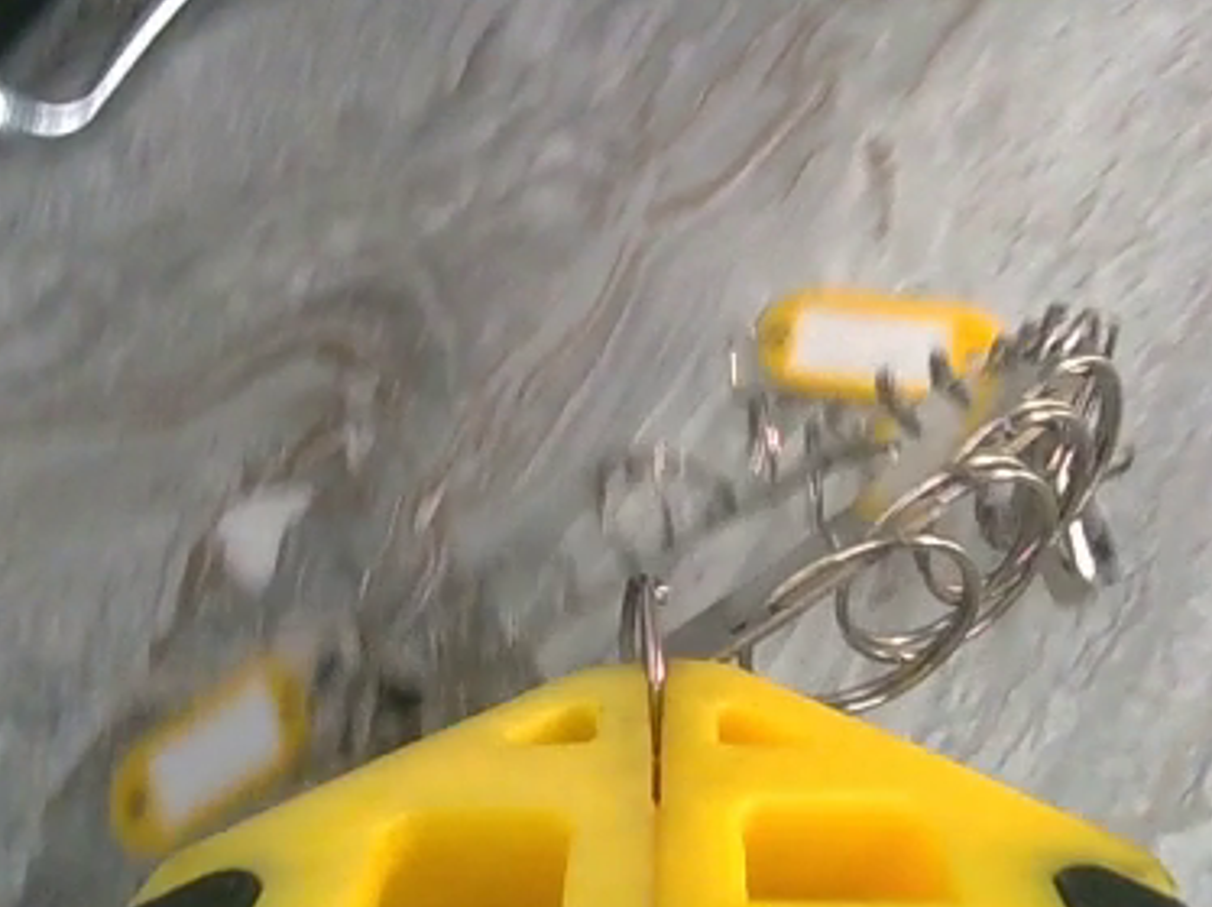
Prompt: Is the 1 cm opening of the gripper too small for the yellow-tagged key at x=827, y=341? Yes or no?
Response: Yes

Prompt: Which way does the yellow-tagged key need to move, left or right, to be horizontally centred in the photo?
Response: Left

